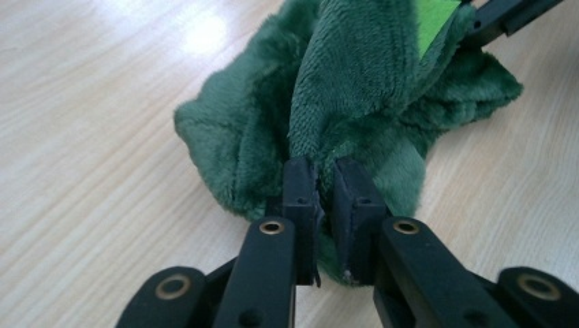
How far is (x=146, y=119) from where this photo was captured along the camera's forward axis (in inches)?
7.59

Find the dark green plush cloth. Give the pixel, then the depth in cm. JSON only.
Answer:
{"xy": [354, 88], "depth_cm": 9.9}

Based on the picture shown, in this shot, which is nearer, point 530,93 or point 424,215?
point 424,215

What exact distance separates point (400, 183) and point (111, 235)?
0.146 metres

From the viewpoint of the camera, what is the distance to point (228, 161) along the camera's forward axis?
109mm

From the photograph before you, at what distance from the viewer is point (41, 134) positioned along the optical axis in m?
0.192

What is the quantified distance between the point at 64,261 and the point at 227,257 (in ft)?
0.278

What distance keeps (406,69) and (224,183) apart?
3.13 inches

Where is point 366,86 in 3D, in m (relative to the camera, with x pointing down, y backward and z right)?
(-0.026, -0.099, 0.026)

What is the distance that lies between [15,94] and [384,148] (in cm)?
25.7

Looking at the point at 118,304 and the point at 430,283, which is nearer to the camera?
the point at 430,283

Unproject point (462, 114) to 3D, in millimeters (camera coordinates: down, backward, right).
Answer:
(-25, -146, 85)

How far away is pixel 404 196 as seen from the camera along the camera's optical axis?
109 mm

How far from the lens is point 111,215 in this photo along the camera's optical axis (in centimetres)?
16.1

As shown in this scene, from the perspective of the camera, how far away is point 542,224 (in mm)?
144

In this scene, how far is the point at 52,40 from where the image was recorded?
0.787ft

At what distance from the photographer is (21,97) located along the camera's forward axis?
21.0 centimetres

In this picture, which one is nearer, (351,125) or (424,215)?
(351,125)
